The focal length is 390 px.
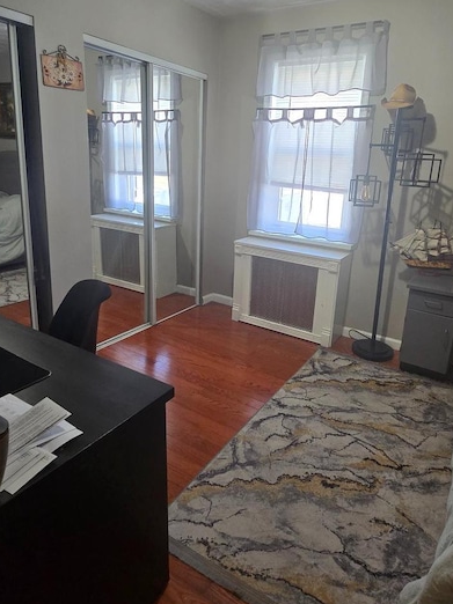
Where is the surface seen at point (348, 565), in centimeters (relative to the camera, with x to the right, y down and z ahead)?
(45, 95, 153)

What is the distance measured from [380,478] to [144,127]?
270 centimetres

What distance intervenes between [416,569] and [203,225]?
2.95 m

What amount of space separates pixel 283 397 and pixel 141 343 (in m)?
1.25

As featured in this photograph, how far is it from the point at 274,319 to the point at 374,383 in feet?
3.32

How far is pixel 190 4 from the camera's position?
286cm

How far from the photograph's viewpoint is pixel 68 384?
1.15 m

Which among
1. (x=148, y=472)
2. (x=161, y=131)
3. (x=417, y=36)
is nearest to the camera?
(x=148, y=472)

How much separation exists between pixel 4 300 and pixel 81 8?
179 cm

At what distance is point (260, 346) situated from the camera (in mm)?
3123

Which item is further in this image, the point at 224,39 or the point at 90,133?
the point at 224,39

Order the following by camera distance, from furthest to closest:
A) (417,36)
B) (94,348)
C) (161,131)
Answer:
1. (161,131)
2. (417,36)
3. (94,348)

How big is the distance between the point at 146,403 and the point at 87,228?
181cm

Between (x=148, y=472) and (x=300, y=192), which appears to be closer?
(x=148, y=472)

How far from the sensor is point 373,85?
263 cm

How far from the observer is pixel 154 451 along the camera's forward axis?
3.96 ft

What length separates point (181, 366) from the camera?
2.83 meters

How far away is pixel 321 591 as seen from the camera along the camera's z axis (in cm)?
144

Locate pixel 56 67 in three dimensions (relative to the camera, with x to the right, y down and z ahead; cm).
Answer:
(-97, -135, 218)

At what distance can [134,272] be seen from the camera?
3455 mm

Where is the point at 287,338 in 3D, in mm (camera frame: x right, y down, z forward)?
(512, 278, 3254)

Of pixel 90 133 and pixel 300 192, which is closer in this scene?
pixel 90 133

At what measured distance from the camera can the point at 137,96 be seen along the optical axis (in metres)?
2.82
